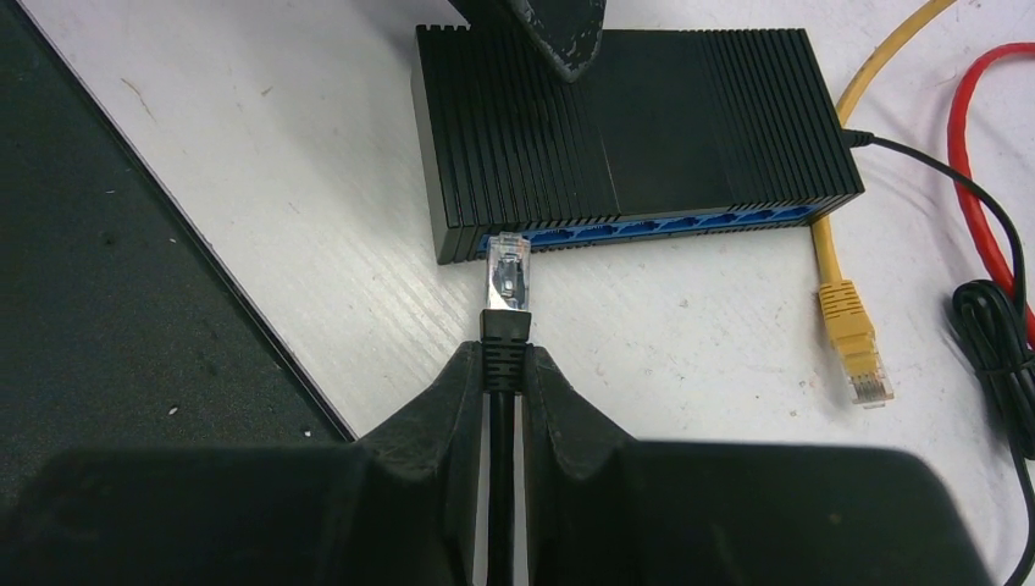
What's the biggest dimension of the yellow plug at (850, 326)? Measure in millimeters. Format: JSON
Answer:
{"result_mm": 43}
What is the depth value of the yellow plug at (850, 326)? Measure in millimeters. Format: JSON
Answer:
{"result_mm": 178}
